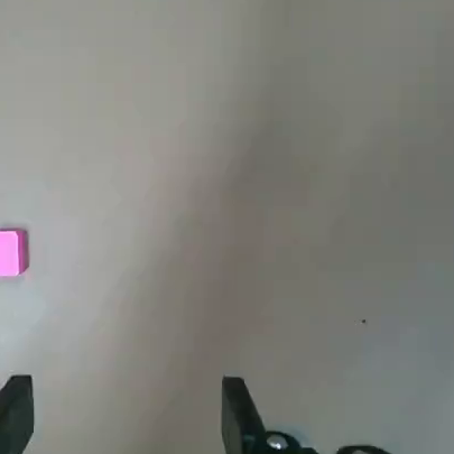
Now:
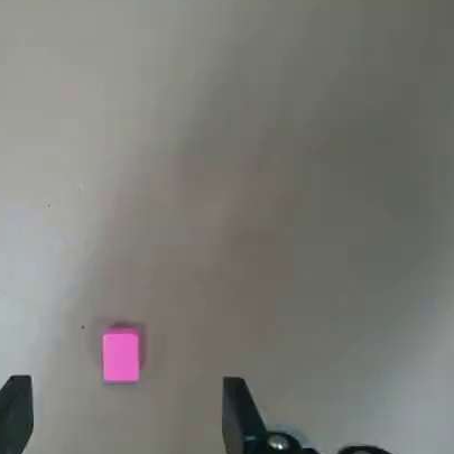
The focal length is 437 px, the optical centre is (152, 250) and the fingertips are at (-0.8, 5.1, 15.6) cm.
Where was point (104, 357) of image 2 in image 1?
out of view
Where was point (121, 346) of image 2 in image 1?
[4, 243]
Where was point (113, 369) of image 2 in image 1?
out of view
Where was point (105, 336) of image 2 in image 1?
out of view
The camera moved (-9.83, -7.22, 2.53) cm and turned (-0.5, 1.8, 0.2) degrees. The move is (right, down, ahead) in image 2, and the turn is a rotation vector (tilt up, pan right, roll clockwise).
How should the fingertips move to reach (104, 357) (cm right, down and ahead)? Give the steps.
In image 1: out of view, so can't triangulate
Depth ≈ 28.6 cm
Right of the camera = (x - centre x) · depth / focal length = (104 - 152) · 28.6 / 437 = -3.1 cm
Down from the camera = (y - centre y) · depth / focal length = (357 - 250) · 28.6 / 437 = 7.0 cm
From the fingertips = (right, down, depth) - fingertips = (-3.1, 7.0, 28.6) - (-0.8, 5.1, 15.6) = (-2.3, 1.9, 13.0) cm
Is that point where the fingertips would close? no
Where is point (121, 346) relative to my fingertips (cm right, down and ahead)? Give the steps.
In image 1: (4, 243)
Lens distortion: small
Corrected for the turn = (4, 243) rotated by (0.5, -1.8, -0.2) degrees = (-12, 240)
Parallax in x = -12 - 121 = -133 px
Pixels from centre = -12 - 152 = -164 px
Depth = (focal length · move right - pixels from centre · move ahead) / parallax = (437 · (-9.83) - (-164) · 2.53) / (-133) = (-4295.71 - (-414.92)) / (-133) = -3880.79 / (-133) = 29.2 cm
Right of the camera = (x - centre x) · depth / focal length = (121 - 152) · 29.2 / 437 = -2.1 cm
Down from the camera = (y - centre y) · depth / focal length = (346 - 250) · 29.2 / 437 = 6.4 cm
From the fingertips = (right, down, depth) - fingertips = (-2.1, 6.4, 29.2) - (-0.8, 5.1, 15.6) = (-1.3, 1.3, 13.6) cm
Is that point where the fingertips would close? no
